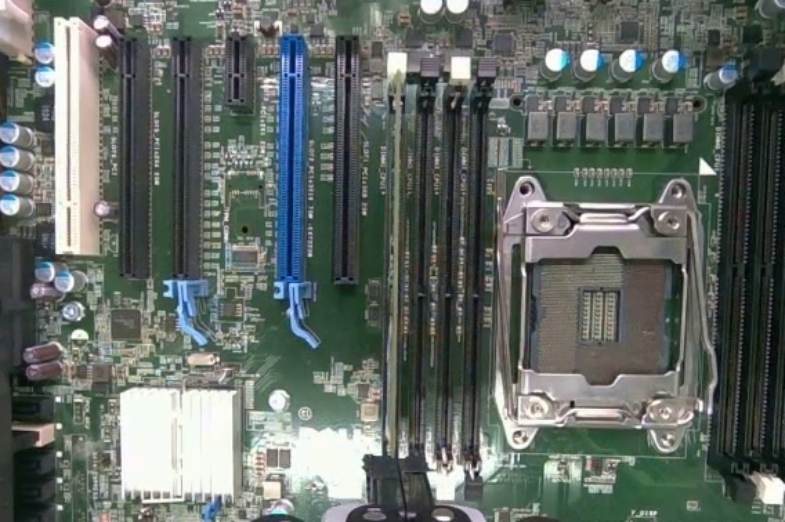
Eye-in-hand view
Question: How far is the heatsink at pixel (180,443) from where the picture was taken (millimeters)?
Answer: approximately 204 mm

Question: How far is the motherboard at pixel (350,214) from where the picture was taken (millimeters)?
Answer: approximately 206 mm

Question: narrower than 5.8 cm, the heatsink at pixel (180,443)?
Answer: yes

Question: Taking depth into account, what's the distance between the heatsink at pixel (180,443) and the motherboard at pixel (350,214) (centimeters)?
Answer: approximately 10.7 cm

